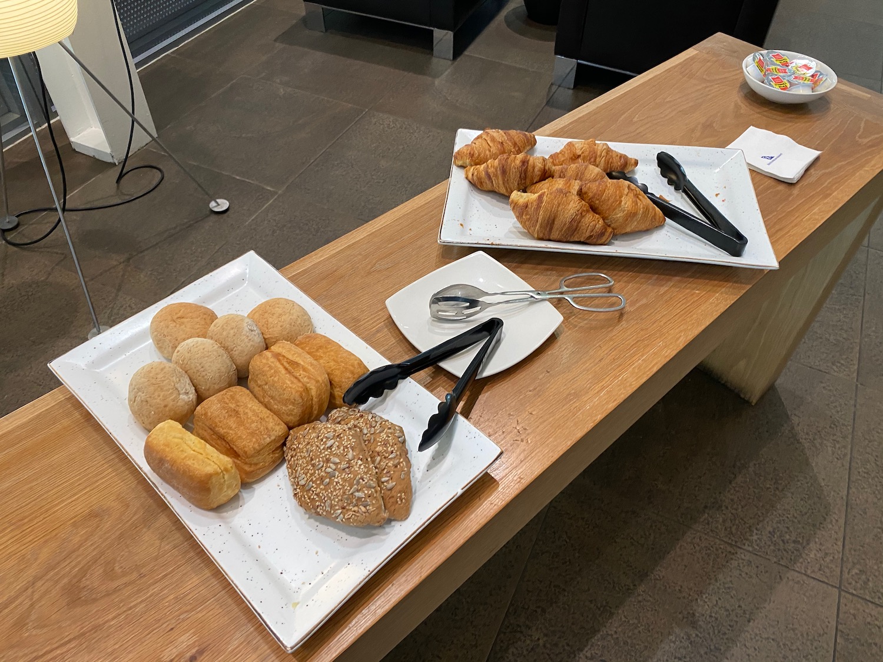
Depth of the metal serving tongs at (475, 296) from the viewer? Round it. The metal serving tongs at (475, 296) sits about 37 inches away.
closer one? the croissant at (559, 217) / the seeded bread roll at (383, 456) The seeded bread roll is closer.
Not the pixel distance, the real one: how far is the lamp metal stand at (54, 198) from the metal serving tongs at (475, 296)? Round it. Just about 39 inches.
